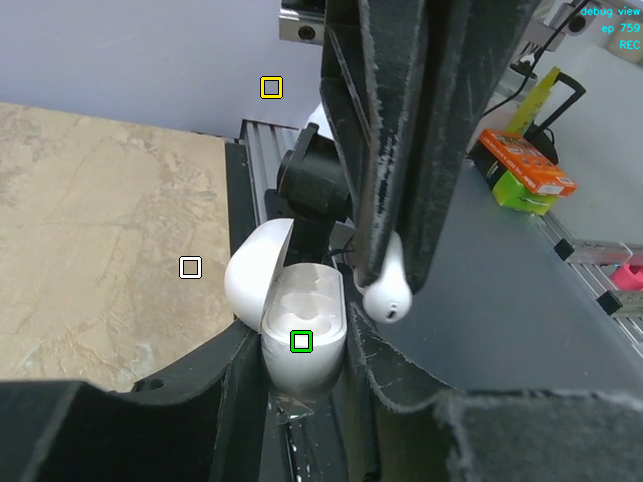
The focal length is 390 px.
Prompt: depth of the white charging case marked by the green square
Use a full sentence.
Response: The photo places the white charging case marked by the green square at a depth of 0.101 m.

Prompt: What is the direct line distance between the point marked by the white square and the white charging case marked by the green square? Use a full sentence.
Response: The Euclidean distance from the point marked by the white square to the white charging case marked by the green square measures 0.350 m.

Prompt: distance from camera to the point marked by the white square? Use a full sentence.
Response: The point marked by the white square sits 0.421 m from the camera.

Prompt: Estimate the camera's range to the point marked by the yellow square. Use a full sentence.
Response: In this image, the depth of the point marked by the yellow square is roughly 0.634 m.

